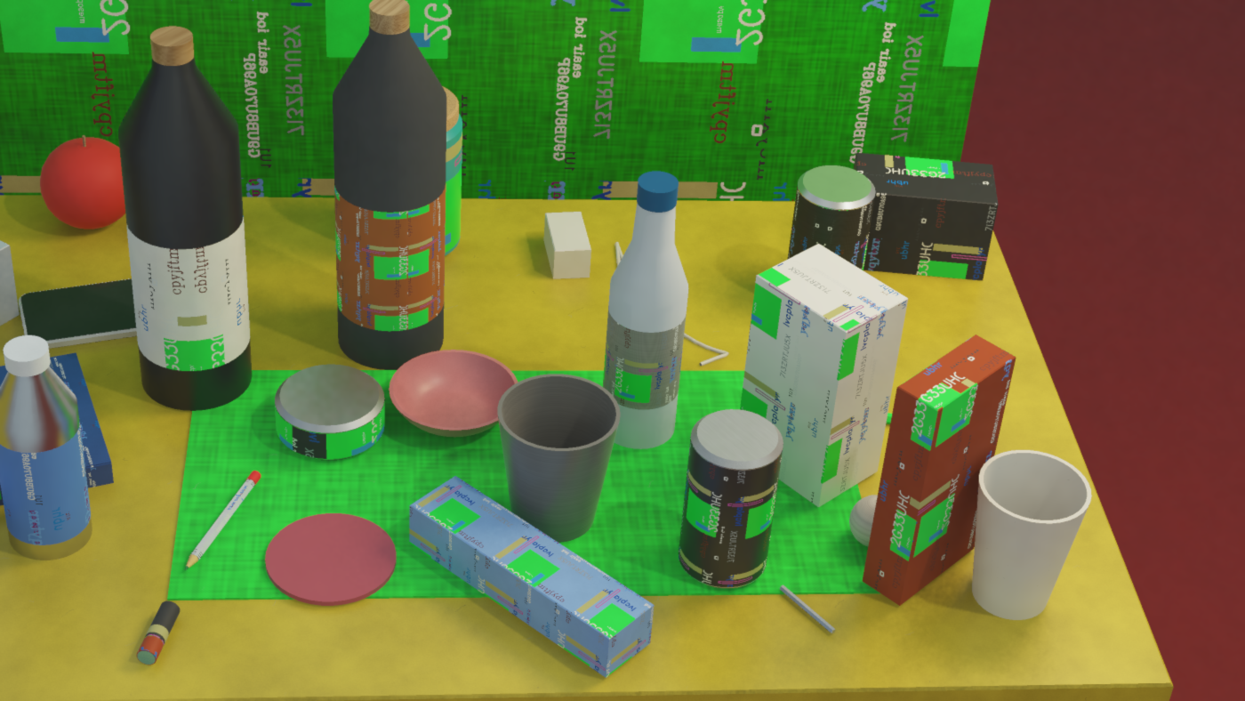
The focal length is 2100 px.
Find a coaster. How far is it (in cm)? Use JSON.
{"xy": [330, 559], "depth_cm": 153.5}
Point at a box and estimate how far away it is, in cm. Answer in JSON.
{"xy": [567, 245], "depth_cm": 183.5}
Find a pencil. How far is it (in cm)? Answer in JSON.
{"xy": [223, 518], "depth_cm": 155.8}
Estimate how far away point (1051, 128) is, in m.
3.380
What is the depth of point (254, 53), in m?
1.973
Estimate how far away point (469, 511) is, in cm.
153.4
